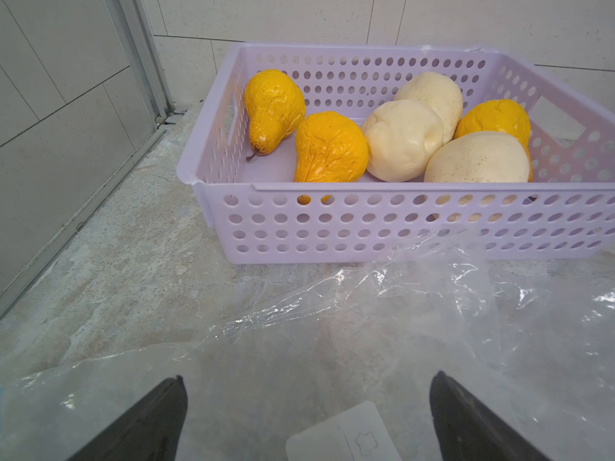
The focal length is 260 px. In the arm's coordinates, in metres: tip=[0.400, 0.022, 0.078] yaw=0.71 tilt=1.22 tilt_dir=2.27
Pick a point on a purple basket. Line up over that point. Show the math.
Purple basket: pixel (593, 209)
Where the gripper would land: (306, 422)
Gap right in the image ≈ 0.197 m
Gap up in the image ≈ 0.108 m
Image right, in the arm's axes = (cos(yaw), sin(yaw)) = (cos(0.71), sin(0.71)) = (0.758, 0.652)
Image up, in the arm's axes = (-sin(yaw), cos(yaw)) = (-0.652, 0.758)
Move = gap right * image right + gap up * image up = 0.197 * (0.758, 0.652) + 0.108 * (-0.652, 0.758) = (0.079, 0.210) m
New position = tip + move = (0.400, 0.022) + (0.079, 0.210) = (0.479, 0.232) m
Length of the move = sqrt(0.079^2 + 0.210^2) = 0.224 m
Lined up to begin with (within 0.02 m)? 0.224 >= 0.02, so no
